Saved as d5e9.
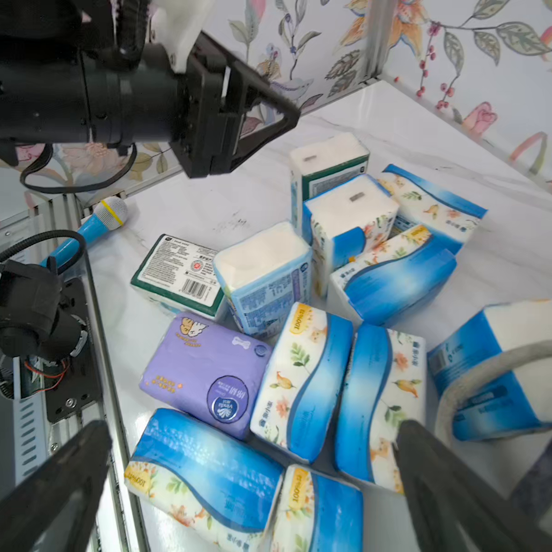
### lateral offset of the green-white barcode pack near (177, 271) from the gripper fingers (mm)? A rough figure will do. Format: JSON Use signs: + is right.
{"right_mm": -105}

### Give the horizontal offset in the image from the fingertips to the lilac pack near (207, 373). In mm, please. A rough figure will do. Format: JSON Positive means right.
{"right_mm": -52}

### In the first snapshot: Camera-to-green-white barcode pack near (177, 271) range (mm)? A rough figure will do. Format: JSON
{"answer_mm": 427}

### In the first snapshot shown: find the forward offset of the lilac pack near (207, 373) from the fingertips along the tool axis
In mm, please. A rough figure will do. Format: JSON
{"answer_mm": 198}

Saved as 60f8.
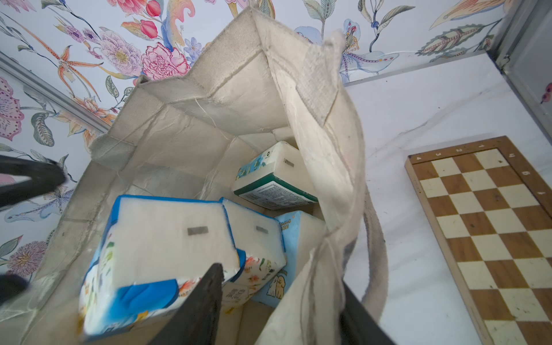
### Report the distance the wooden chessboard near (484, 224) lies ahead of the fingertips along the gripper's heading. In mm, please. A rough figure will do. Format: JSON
{"answer_mm": 122}

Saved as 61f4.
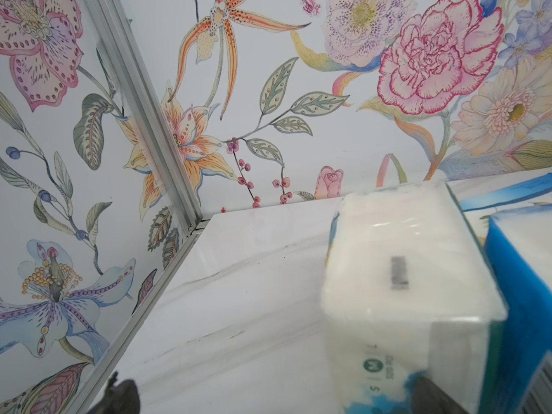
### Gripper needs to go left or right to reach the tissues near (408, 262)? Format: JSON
{"answer": "right"}

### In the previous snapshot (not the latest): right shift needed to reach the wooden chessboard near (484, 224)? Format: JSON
{"answer": true}

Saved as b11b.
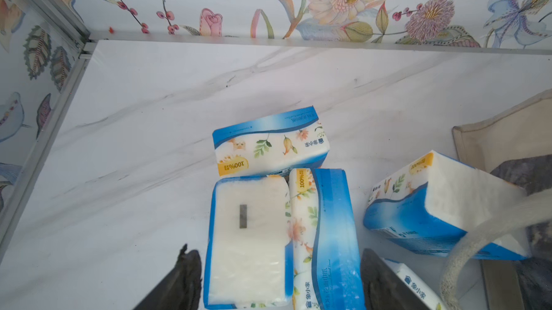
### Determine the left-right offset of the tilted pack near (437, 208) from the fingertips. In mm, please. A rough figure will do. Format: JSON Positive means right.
{"right_mm": 137}

